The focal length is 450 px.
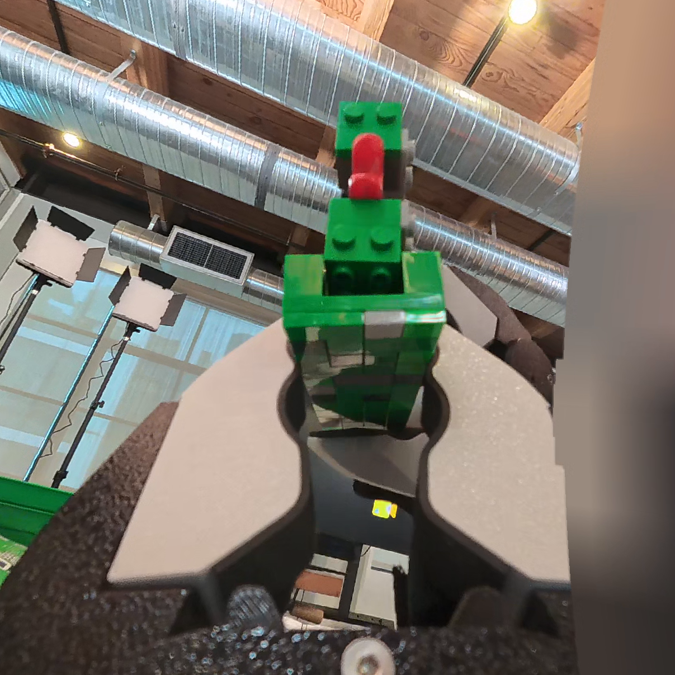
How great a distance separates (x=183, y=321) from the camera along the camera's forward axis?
15.174 feet

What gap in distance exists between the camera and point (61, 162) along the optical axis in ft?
13.573

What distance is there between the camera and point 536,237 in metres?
3.587

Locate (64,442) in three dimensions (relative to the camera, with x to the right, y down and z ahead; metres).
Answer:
(-2.314, 0.925, 3.968)

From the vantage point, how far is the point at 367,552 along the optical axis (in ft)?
11.694

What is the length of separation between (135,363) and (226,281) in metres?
1.311

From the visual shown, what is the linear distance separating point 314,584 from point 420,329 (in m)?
0.875

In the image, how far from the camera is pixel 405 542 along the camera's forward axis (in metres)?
3.016

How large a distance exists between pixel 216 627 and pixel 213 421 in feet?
0.117

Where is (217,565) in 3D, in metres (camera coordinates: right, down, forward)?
(-0.017, 0.032, 0.063)

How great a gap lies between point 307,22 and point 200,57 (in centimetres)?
55.7

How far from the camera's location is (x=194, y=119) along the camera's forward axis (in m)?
2.733

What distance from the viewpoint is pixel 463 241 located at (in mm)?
2981

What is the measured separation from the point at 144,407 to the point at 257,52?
125.22 inches

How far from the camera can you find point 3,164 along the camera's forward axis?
390.5 cm

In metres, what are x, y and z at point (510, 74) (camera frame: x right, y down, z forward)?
(1.019, -1.518, 2.633)

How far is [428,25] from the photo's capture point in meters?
2.513
